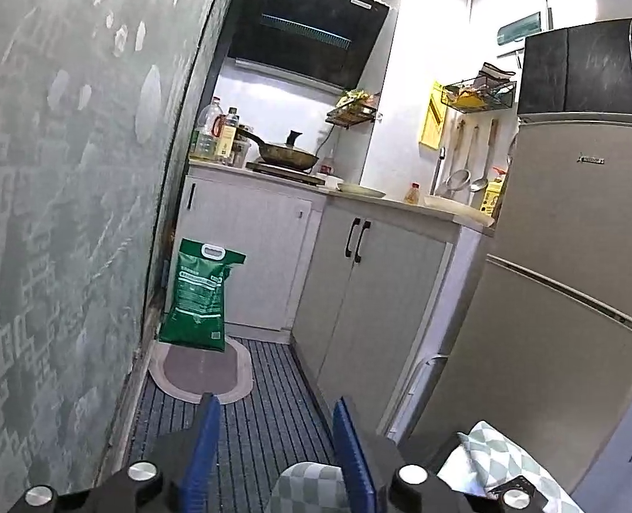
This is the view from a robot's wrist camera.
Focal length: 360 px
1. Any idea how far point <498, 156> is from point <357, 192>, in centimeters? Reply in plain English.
Going straight from point <498, 156> to point <357, 192> covers 61.3 cm.
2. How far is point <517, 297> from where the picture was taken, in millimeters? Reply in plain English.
The camera sees point <517, 297> at a depth of 585 mm.
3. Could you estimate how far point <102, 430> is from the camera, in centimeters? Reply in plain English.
The range from the camera to point <102, 430> is 54.0 cm.
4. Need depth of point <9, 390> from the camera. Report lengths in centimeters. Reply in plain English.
Point <9, 390> appears at a camera distance of 19.3 cm.
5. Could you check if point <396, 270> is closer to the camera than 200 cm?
yes
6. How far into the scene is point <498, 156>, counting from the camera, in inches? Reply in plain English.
The camera sees point <498, 156> at a depth of 50.5 in.
